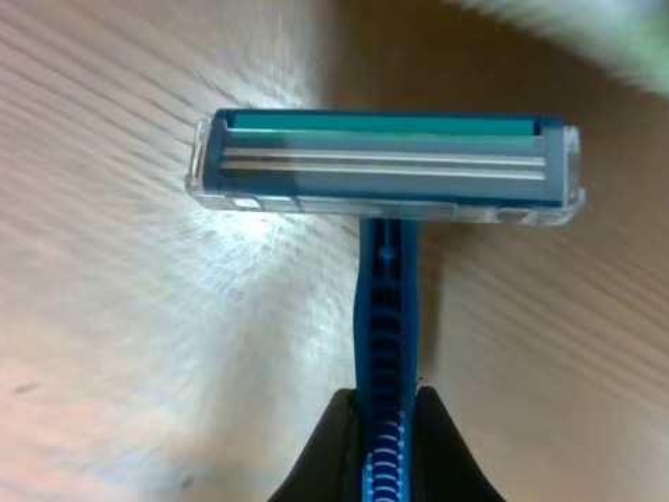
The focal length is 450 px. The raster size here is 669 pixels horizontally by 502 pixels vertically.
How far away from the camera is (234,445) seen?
0.16 metres

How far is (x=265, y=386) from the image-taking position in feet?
0.46

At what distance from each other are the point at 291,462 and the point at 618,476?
4.49 inches

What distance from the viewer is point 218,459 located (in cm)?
16.3

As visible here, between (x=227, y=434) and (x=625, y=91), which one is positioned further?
(x=227, y=434)

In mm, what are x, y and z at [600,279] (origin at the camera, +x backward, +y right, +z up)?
(-110, 68, -7)

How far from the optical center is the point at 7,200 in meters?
0.12

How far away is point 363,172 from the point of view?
0.213ft

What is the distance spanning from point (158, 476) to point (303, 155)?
0.15 metres

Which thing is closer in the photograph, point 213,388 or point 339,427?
point 339,427

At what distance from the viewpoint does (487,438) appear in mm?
144

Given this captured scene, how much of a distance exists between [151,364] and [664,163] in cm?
14.7

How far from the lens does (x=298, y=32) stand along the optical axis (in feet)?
0.29

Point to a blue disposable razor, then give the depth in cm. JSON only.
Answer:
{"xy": [386, 166], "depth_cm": 6.4}

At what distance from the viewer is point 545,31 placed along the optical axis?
0.08 meters

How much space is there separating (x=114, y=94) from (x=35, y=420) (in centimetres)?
12.2

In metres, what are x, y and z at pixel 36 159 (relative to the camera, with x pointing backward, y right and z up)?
(-0.110, -0.068, 0.021)

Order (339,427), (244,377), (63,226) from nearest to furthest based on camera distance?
(339,427) < (63,226) < (244,377)
